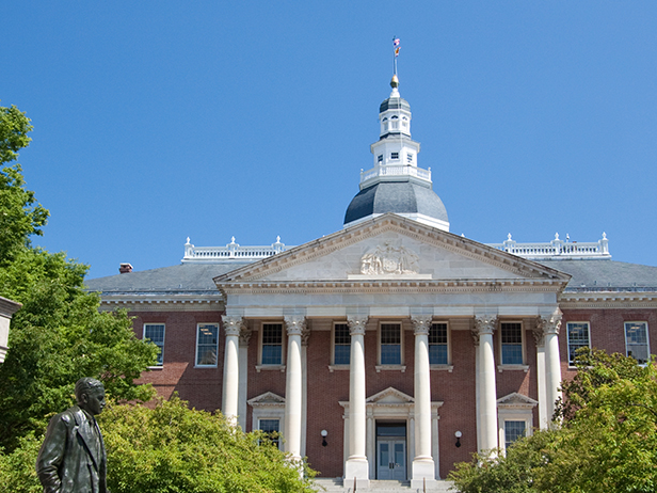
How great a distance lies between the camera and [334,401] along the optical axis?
46.2 metres

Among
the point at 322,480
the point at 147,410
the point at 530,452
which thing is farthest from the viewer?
the point at 322,480

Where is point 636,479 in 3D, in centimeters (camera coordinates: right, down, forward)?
(499, 378, 1617)

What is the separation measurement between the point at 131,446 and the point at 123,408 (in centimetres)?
352

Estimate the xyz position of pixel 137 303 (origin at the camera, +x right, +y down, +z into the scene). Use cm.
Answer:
(-930, 277, 4802)

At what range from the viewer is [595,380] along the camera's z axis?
1395 inches

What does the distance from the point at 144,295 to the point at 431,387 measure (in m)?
14.4

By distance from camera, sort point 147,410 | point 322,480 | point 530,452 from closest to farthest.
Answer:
1. point 147,410
2. point 530,452
3. point 322,480

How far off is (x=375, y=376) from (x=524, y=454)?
15817 millimetres

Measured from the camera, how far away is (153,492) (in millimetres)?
21071

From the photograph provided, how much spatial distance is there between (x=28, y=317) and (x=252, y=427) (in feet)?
71.8

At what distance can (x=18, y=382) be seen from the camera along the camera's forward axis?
25507 mm

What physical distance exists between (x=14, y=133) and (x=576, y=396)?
56.3 ft

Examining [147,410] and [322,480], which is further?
[322,480]

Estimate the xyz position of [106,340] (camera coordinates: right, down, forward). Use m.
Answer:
(-7.09, 3.01, 31.51)

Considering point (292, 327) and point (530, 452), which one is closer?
point (530, 452)

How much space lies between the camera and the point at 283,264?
44443 mm

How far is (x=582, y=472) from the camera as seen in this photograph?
19.3m

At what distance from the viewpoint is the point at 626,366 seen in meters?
28.2

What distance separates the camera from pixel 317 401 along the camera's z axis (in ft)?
152

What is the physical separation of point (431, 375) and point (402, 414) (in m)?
2.38

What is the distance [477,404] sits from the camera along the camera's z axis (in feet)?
143

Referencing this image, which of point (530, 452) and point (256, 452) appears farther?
point (530, 452)
